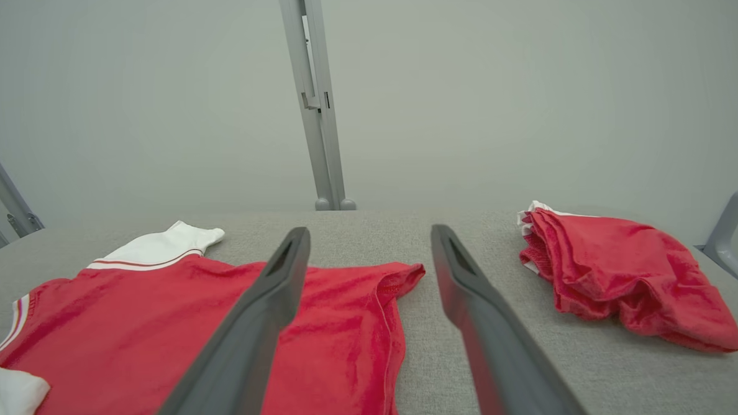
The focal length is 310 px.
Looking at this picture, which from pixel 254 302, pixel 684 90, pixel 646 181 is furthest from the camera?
pixel 646 181

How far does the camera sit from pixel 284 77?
2.177 ft

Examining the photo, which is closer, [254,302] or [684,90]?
[254,302]

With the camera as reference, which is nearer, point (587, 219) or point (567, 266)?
point (567, 266)

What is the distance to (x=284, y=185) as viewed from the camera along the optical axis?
79.5 cm

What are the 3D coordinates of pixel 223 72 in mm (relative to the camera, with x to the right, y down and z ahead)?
(-325, -301, 669)

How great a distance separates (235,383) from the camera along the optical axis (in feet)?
0.195

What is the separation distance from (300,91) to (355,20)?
18.3cm

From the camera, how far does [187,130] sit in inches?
29.32

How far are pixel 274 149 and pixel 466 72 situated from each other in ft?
1.525

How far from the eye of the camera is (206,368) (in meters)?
0.059

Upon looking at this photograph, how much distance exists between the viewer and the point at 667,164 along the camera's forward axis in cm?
65.0

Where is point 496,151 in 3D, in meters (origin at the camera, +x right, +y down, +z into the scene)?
(0.278, -0.122, 0.681)

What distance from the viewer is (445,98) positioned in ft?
2.097

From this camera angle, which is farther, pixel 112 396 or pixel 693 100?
pixel 693 100

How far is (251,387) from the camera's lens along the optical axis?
0.063 metres

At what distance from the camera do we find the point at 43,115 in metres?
0.763

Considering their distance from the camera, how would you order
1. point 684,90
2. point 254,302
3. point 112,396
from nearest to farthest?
1. point 254,302
2. point 112,396
3. point 684,90

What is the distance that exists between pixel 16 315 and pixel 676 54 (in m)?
1.054

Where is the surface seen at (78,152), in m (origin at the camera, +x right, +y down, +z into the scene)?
(-0.819, -0.156, 0.808)

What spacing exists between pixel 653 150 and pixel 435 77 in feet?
1.580

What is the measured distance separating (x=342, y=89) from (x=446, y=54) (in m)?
0.218

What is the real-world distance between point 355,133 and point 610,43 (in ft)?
1.674
